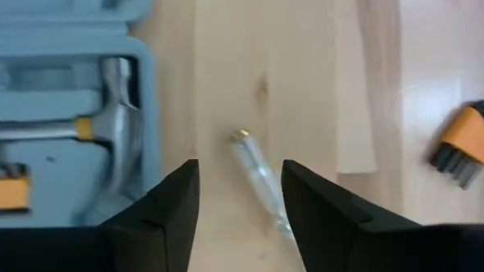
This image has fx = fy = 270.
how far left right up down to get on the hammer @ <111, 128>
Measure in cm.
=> left by 7.0; up by 0.7
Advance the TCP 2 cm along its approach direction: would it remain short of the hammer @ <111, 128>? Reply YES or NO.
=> YES
